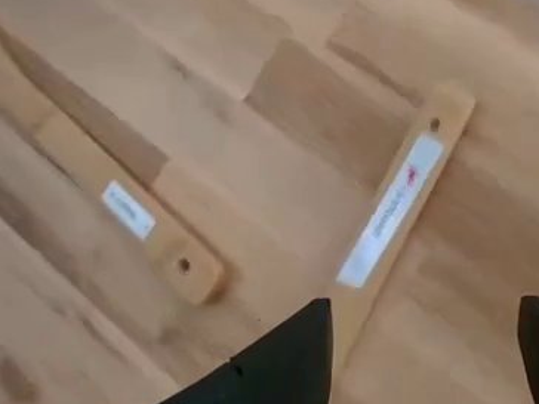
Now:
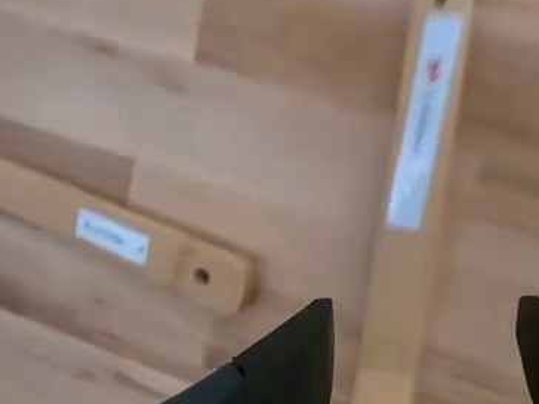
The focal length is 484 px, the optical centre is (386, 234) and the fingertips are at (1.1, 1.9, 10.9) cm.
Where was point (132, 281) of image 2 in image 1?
[129, 250]
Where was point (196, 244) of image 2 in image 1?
[188, 239]
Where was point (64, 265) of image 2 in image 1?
[83, 219]
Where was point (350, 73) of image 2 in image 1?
[353, 152]
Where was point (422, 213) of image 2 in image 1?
[367, 278]
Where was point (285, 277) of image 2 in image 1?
[248, 289]
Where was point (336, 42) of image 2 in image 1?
[350, 126]
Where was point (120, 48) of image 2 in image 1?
[190, 72]
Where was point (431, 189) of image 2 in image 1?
[379, 262]
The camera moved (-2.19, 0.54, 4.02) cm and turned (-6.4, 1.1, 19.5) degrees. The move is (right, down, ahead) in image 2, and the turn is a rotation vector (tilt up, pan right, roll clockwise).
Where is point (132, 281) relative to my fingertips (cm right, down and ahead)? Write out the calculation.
Match in image 1: (129, 250)
Lens distortion: small
With the camera's turn undone = (129, 250) rotated by (6.4, -1.1, -19.5) degrees = (130, 284)
Parallax in y = 284 - 281 = 3 px, too small to triangulate
Depth by eye ≈ 21.5 cm
Right of the camera = (x - centre x) * depth / focal length = (132 - 386) * 21.5 / 484 = -11.3 cm
Down from the camera = (y - centre y) * depth / focal length = (281 - 234) * 21.5 / 484 = 2.1 cm
From the fingertips = (right, down, depth) - fingertips = (-11.3, 2.1, 21.5) - (1.1, 1.9, 10.9) = (-12.4, 0.2, 10.6) cm
Would closing now pinch that exact spot? no
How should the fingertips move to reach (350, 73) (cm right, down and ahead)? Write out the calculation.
Match in image 1: (353, 152)
Lens distortion: small
With the camera's turn undone = (353, 152) rotated by (6.4, -1.1, -19.5) degrees = (307, 114)
Parallax in x = 307 - 350 = -43 px
Pixels from centre = 307 - 386 = -79 px
Depth = (focal length * move right - pixels from centre * move ahead) / parallax = (484 * (-2.19) - (-79) * 4.02) / (-43) = (-1059.96 - (-317.58)) / (-43) = -742.38 / (-43) = 17.3 cm
Right of the camera = (x - centre x) * depth / focal length = (350 - 386) * 17.3 / 484 = -1.3 cm
Down from the camera = (y - centre y) * depth / focal length = (73 - 234) * 17.3 / 484 = -5.8 cm
From the fingertips = (right, down, depth) - fingertips = (-1.3, -5.8, 17.3) - (1.1, 1.9, 10.9) = (-2.4, -7.7, 6.4) cm
Would closing now pinch that exact spot? no
